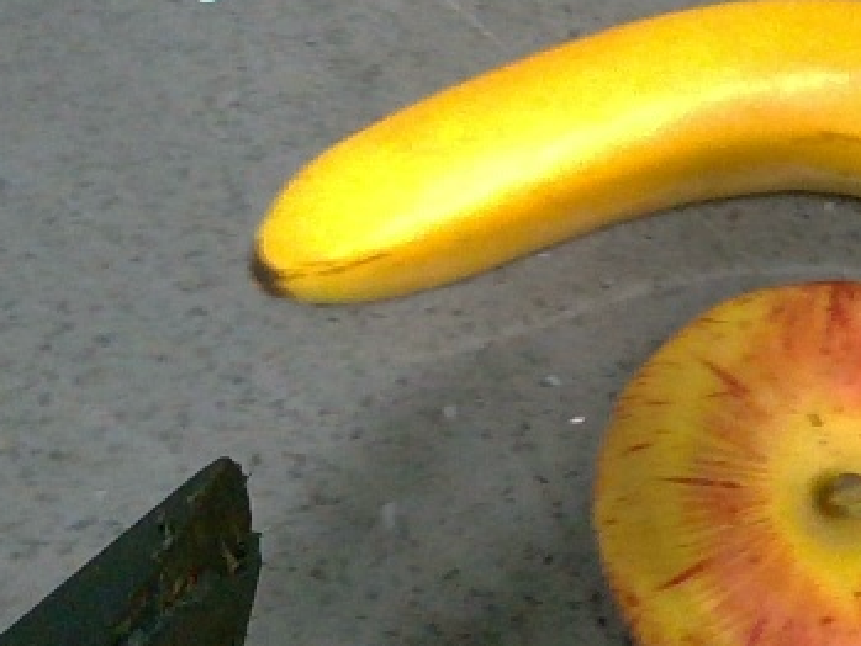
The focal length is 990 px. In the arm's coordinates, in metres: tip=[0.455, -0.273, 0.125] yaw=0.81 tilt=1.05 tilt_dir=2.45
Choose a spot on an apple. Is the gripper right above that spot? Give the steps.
Apple: at (835, 514)
Going straight down, the gripper lands at: (644, 560)
Error right in the picture: about 0.026 m
Error up in the picture: about 0.006 m
Picture right, in the arm's axes = (cos(yaw), sin(yaw)) = (cos(0.81), sin(0.81)) = (0.689, 0.724)
Picture up, in the arm's axes = (-sin(yaw), cos(yaw)) = (-0.724, 0.689)
Move = error right * picture right + error up * picture up = 0.026 * (0.689, 0.724) + 0.006 * (-0.724, 0.689) = (0.014, 0.023) m
New position = tip + move = (0.455, -0.273) + (0.014, 0.023) = (0.469, -0.250) m
Distance to move = sqrt(0.014^2 + 0.023^2) = 0.027 m
Lined up (within 0.02 m)? 0.027 >= 0.02, so no
